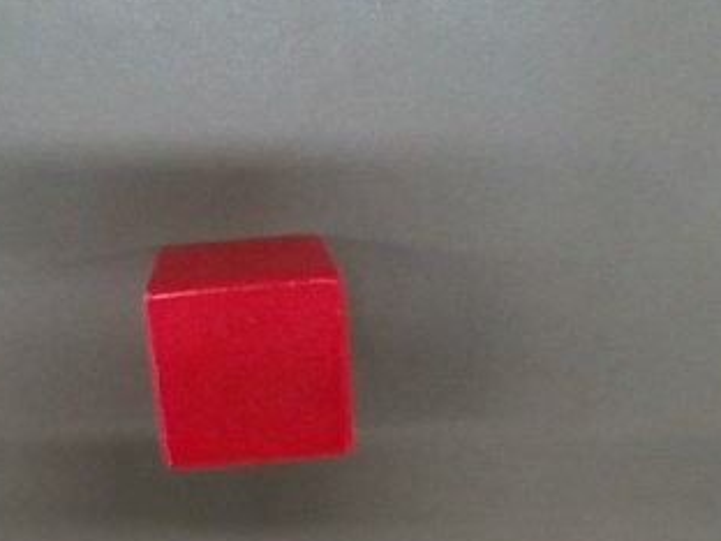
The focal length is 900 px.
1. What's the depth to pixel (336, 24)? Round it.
Depth: 25 centimeters.
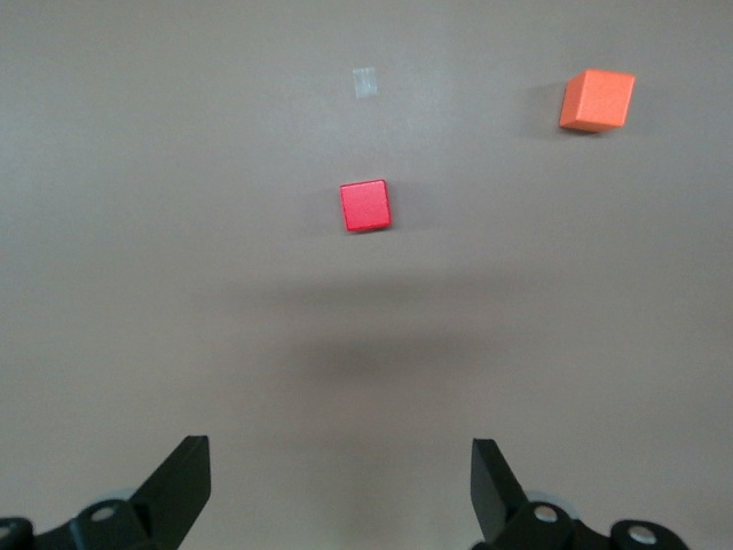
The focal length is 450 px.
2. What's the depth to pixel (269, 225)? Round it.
Depth: 53 centimeters.
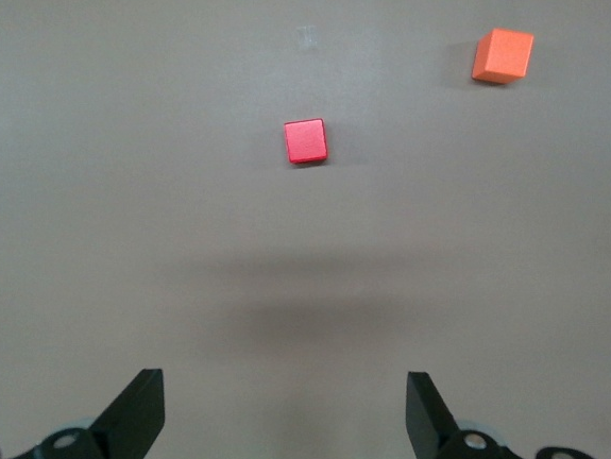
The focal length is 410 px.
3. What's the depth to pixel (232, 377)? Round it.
Depth: 62 centimeters.
